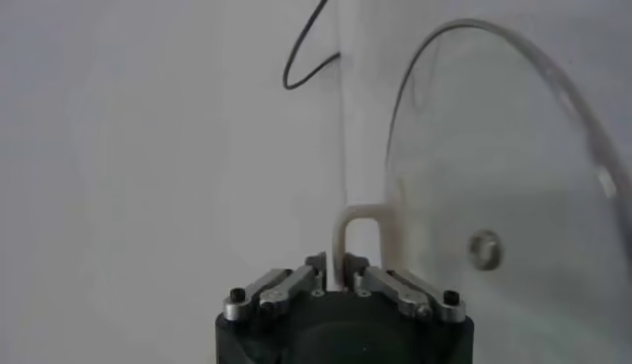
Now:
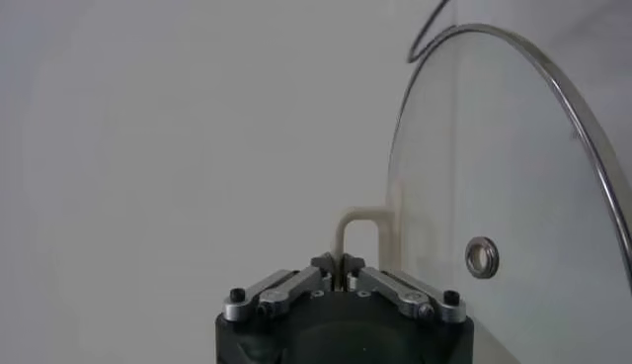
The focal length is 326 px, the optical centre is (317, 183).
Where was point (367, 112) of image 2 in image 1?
[257, 137]
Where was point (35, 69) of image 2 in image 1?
out of view
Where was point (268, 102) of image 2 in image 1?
[154, 130]
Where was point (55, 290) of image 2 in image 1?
out of view
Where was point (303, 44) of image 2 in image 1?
[189, 72]
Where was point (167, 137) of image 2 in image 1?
[44, 169]
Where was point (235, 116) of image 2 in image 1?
[120, 144]
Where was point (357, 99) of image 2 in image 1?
[246, 124]
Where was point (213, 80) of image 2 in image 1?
[95, 109]
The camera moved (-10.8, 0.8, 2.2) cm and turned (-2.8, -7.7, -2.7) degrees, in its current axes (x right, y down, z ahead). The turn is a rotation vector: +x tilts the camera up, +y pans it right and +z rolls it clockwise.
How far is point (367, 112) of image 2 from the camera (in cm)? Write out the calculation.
Match in image 1: (257, 137)
Lens distortion: small
With the camera's turn undone = (257, 137) rotated by (2.8, 7.7, 2.7) degrees = (304, 120)
Disparity in x = 304 - 367 = -63 px
Pixels from centre = 304 - 317 = -13 px
Depth = (focal length × move right - pixels from centre × move ahead) / disparity = (326 × (-10.8) - (-13) × 2.2) / (-63) = (-3520.8 - (-28.6)) / (-63) = -3492.2 / (-63) = 55.4 cm
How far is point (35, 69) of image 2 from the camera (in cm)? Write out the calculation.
Match in image 1: out of view, so can't triangulate
Depth by eye ≈ 53.3 cm
